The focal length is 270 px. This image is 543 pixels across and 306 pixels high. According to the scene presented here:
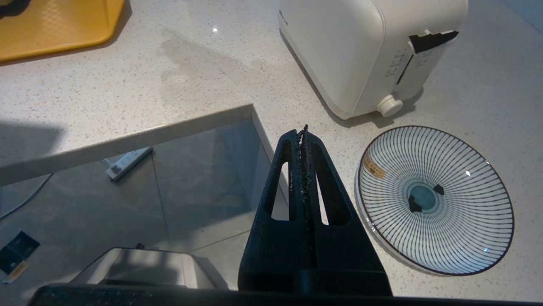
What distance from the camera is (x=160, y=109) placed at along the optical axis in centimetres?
38.5

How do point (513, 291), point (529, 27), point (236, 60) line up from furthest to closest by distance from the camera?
point (529, 27)
point (236, 60)
point (513, 291)

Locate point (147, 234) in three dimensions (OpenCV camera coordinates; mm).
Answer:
(-498, 326, 1087)

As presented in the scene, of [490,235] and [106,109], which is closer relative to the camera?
[490,235]

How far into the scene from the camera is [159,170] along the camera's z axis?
121.2cm

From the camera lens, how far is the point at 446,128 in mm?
422

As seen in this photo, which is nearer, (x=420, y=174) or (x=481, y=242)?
(x=481, y=242)

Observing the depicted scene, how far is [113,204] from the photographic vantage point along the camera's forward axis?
3.702ft

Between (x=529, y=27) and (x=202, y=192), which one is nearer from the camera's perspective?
(x=529, y=27)

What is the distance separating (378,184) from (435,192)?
0.289 ft

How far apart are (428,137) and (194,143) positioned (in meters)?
1.083

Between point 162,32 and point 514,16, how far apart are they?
0.722 meters

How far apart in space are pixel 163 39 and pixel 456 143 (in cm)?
47.5

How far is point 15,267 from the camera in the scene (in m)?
0.997

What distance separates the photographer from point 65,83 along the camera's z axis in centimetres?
39.3

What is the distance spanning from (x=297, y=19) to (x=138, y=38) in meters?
0.265

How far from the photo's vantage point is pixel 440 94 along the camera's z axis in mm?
455

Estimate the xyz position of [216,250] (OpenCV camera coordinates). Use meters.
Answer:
(-0.222, 0.391, 1.093)

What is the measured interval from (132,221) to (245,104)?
94.7cm

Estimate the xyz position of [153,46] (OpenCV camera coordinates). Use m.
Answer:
(-0.192, -0.174, 0.440)

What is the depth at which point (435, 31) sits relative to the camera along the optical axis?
28.0 centimetres

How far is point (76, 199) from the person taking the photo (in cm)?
112.8

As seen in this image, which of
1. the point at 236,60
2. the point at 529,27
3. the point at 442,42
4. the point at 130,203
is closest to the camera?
the point at 442,42
